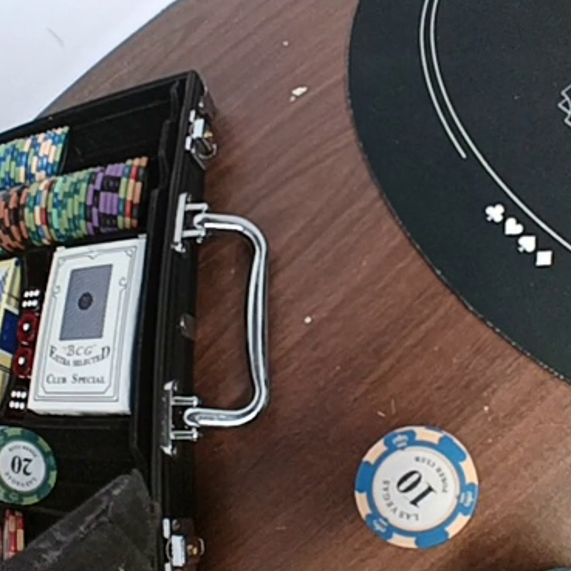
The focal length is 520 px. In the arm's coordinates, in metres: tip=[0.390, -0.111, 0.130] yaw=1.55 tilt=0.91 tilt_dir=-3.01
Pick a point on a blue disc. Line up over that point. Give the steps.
Blue disc: at (417, 489)
Going straight down, the gripper lands at: (408, 506)
Error right in the picture ≈ 0.003 m
Error up in the picture ≈ 0.006 m
Picture right, in the arm's axes = (cos(yaw), sin(yaw)) = (cos(1.55), sin(1.55)) = (0.021, 1.000)
Picture up, in the arm's axes = (-sin(yaw), cos(yaw)) = (-1.000, 0.021)
Move = error right × picture right + error up × picture up = 0.003 × (0.021, 1.000) + 0.006 × (-1.000, 0.021) = (-0.006, 0.003) m
Goal = tip + move = (0.390, -0.111) + (-0.006, 0.003) = (0.384, -0.108) m
Length of the move = √((-0.006)² + 0.003²) = 0.007 m
Lined up before moving (within 0.02 m)? 0.007 < 0.02, so yes
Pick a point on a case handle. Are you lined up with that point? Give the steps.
Case handle: at (197, 223)
Going straight down, the gripper lands at: (408, 506)
Error right in the picture ≈ -0.103 m
Error up in the picture ≈ 0.127 m
Picture right, in the arm's axes = (cos(yaw), sin(yaw)) = (cos(1.55), sin(1.55)) = (0.021, 1.000)
Picture up, in the arm's axes = (-sin(yaw), cos(yaw)) = (-1.000, 0.021)
Move = error right × picture right + error up × picture up = -0.103 × (0.021, 1.000) + 0.127 × (-1.000, 0.021) = (-0.129, -0.100) m
Goal = tip + move = (0.390, -0.111) + (-0.129, -0.100) = (0.261, -0.211) m
Length of the move = √((-0.129)² + (-0.100)²) = 0.163 m
Lined up (within 0.02 m)? 0.163 ≥ 0.02, so no
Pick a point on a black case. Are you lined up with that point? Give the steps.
Black case: at (152, 446)
Going straight down, the gripper lands at: (408, 506)
Error right in the picture ≈ -0.107 m
Error up in the picture ≈ 0.019 m
Picture right, in the arm's axes = (cos(yaw), sin(yaw)) = (cos(1.55), sin(1.55)) = (0.021, 1.000)
Picture up, in the arm's axes = (-sin(yaw), cos(yaw)) = (-1.000, 0.021)
Move = error right × picture right + error up × picture up = -0.107 × (0.021, 1.000) + 0.019 × (-1.000, 0.021) = (-0.021, -0.107) m
Goal = tip + move = (0.390, -0.111) + (-0.021, -0.107) = (0.369, -0.218) m
Length of the move = √((-0.021)² + (-0.107)²) = 0.109 m
Lined up (within 0.02 m)? 0.109 ≥ 0.02, so no
